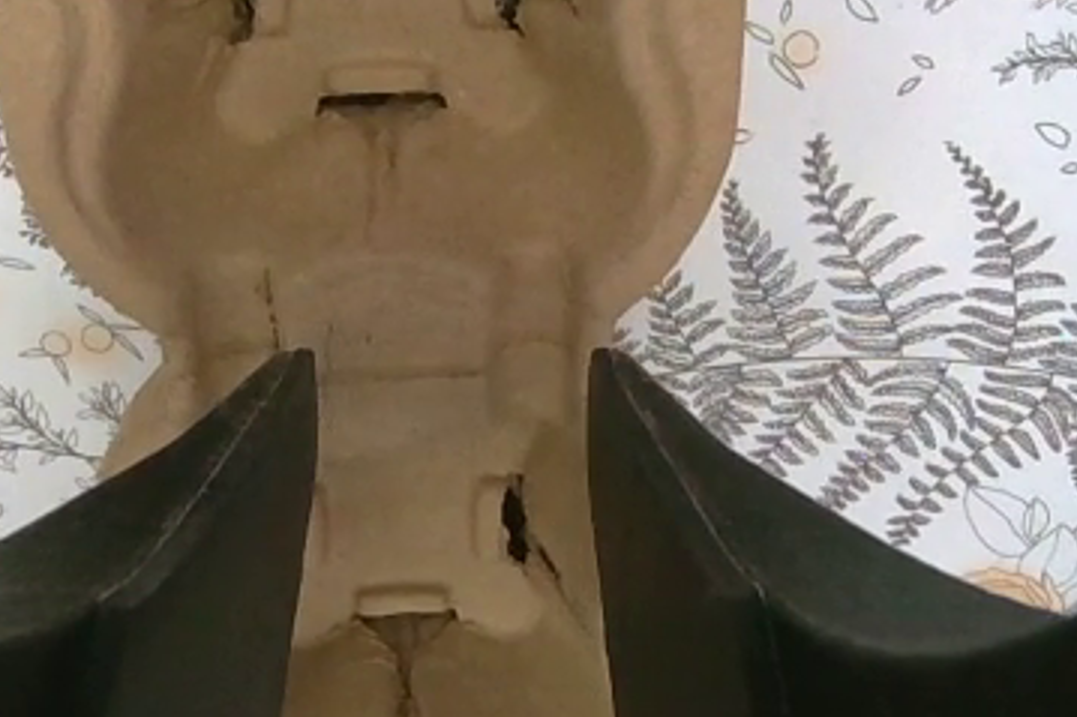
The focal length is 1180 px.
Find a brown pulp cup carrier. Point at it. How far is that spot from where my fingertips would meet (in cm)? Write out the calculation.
Where the fingertips would meet: at (449, 378), depth ≈ 14.9 cm
Brown pulp cup carrier: at (370, 37), depth ≈ 19.9 cm
Ahead = object depth - fingertip depth = 19.9 - 14.9 = 5.0 cm
Right of the fingertips ≈ -1.4 cm
Down from the fingertips ≈ -5.1 cm
Distance = sqrt(ahead^2 + right^2 + down^2) = sqrt(5.0^2 + (-1.4)^2 + (-5.1)^2) = 7.3 cm
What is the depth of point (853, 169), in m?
0.246
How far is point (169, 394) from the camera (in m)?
0.175
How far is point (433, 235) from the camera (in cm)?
18.0
